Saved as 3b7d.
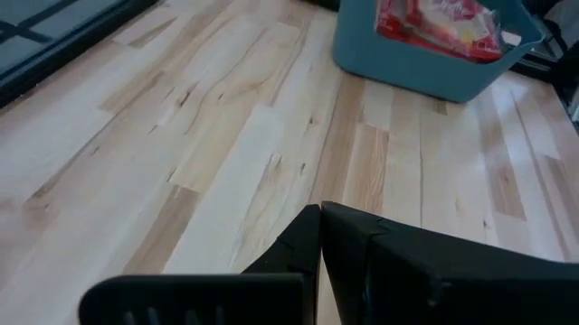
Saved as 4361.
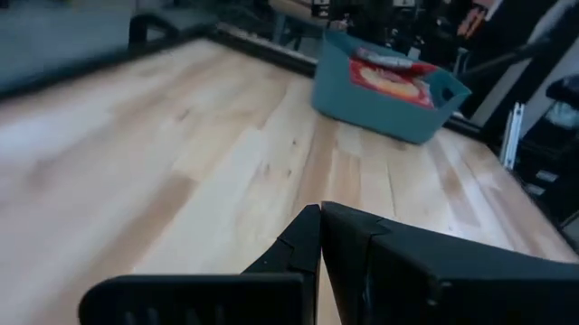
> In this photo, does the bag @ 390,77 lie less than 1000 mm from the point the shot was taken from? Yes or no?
yes
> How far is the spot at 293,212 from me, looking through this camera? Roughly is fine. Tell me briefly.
Somewhere near 309 mm.
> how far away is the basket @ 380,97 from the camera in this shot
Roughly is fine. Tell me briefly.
Close to 497 mm.
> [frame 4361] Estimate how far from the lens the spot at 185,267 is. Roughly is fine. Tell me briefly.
About 223 mm.
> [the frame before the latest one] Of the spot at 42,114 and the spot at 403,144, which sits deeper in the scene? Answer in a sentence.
The spot at 403,144 is further.
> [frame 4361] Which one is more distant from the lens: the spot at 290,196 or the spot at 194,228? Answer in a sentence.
I think the spot at 290,196.
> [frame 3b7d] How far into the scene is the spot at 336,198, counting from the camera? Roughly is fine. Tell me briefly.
Maybe 309 mm.
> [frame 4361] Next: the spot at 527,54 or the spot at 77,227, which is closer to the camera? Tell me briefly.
The spot at 77,227, by the look of it.
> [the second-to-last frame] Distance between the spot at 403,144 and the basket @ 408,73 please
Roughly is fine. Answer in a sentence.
It's about 122 mm.
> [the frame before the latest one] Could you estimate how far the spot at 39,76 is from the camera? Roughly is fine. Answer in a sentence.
Its depth is about 322 mm.
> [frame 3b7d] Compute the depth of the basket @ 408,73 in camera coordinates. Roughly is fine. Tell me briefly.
Close to 427 mm.
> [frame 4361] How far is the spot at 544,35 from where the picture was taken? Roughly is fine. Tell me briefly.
Roughly 588 mm from the viewpoint.
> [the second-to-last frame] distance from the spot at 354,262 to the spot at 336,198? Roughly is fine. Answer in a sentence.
The distance is about 249 mm.
